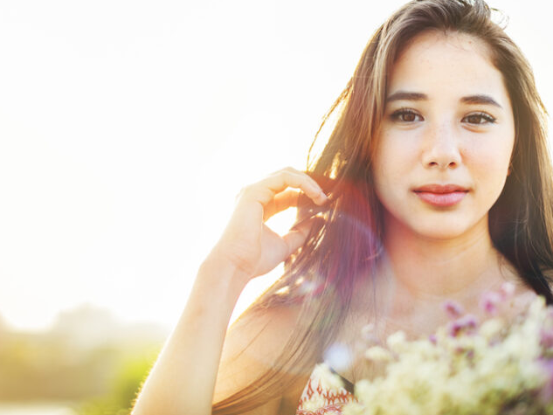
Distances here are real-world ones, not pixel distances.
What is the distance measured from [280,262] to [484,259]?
2.80ft

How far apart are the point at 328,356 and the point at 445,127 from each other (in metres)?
1.00

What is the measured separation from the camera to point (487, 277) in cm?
255

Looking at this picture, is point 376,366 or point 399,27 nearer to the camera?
point 376,366

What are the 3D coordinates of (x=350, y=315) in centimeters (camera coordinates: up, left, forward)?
(-45, -31, 258)

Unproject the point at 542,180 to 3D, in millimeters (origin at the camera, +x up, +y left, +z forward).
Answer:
(119, -1171, 2725)

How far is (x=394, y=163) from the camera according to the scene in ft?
7.62

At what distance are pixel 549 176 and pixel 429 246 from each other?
68 cm

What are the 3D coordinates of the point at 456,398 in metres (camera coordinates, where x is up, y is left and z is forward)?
(-0.35, -0.33, 1.14)

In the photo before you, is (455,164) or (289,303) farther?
(289,303)

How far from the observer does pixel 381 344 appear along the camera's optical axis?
2281mm

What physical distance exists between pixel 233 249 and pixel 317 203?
40 cm

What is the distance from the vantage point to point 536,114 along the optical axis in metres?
2.61

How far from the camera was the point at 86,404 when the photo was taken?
291 inches

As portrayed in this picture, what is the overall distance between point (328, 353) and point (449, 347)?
4.27 ft

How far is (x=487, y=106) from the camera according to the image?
225cm

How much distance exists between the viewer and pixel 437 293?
257 centimetres

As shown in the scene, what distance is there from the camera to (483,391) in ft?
3.74

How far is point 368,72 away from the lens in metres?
2.56

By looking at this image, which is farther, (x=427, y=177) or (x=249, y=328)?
(x=249, y=328)

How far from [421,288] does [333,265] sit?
0.39 m
